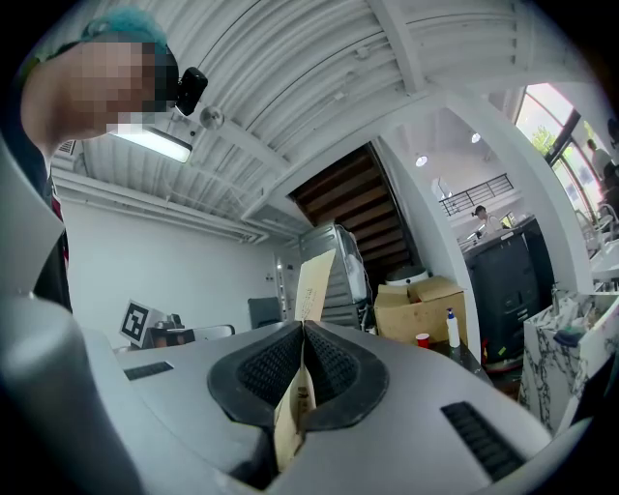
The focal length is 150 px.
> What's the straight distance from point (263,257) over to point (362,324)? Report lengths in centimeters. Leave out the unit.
234.6
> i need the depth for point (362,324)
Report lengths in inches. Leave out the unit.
43.4
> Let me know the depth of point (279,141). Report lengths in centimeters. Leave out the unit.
140.8
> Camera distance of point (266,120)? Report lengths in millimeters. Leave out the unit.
1157
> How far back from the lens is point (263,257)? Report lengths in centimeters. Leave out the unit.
294.3
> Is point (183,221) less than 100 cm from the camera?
No.
